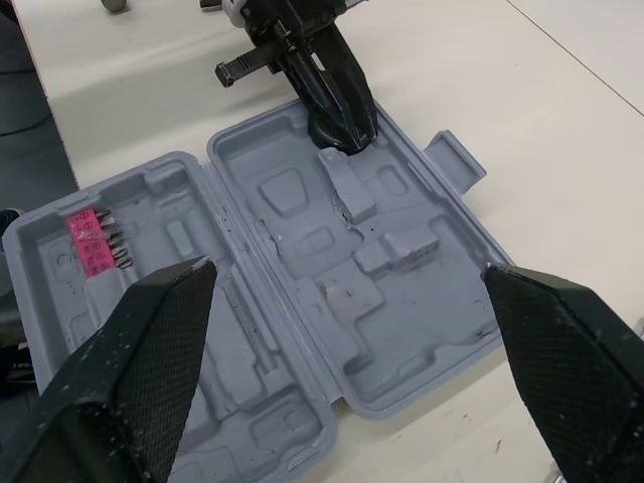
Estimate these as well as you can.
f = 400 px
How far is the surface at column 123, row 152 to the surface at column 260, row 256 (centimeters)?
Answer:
13.8
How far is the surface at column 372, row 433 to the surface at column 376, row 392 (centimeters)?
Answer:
2.2
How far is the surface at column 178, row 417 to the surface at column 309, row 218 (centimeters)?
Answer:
17.7
